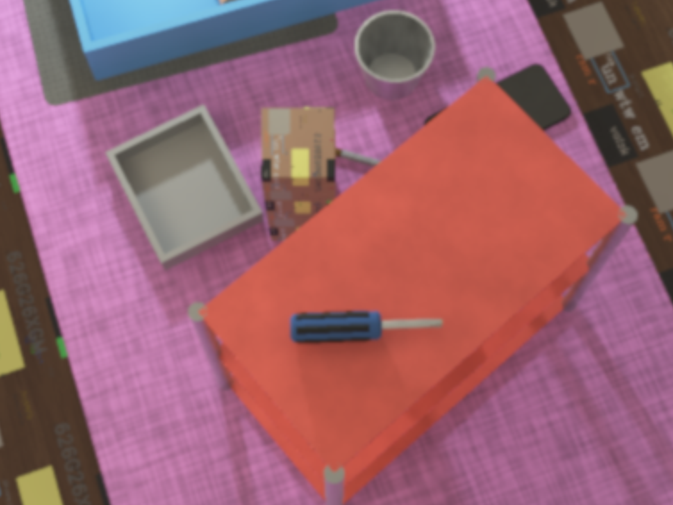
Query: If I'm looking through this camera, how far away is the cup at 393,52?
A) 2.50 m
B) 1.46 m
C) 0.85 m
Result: B) 1.46 m
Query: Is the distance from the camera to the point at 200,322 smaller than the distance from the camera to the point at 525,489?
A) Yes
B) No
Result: A) Yes
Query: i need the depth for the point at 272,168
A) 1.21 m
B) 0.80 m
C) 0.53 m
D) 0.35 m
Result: A) 1.21 m
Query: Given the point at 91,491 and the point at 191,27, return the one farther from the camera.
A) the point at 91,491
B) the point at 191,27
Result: A) the point at 91,491
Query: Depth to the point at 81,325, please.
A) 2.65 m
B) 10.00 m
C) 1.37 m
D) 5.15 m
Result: C) 1.37 m
